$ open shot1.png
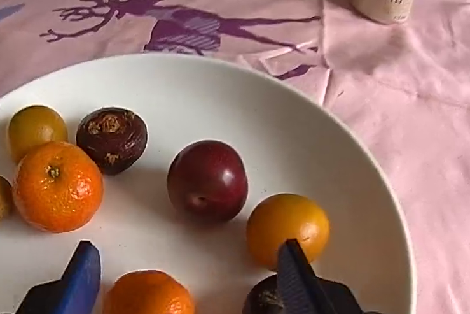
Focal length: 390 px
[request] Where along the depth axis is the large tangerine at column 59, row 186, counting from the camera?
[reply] 17.3 cm
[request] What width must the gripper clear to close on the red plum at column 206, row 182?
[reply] 3.8 cm
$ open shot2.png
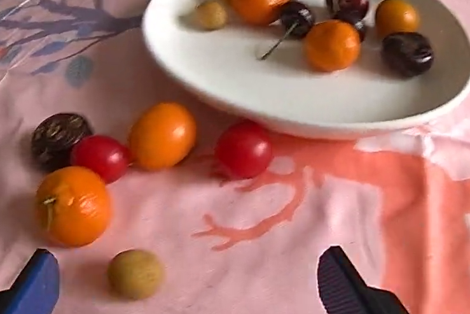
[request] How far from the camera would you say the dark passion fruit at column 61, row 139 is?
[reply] 22.4 cm
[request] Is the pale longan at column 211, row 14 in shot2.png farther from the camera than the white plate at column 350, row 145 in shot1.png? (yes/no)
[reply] yes
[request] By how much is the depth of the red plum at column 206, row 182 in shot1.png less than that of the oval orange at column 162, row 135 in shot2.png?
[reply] 3.5 cm
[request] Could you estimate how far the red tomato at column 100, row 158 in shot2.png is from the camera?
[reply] 20.7 cm
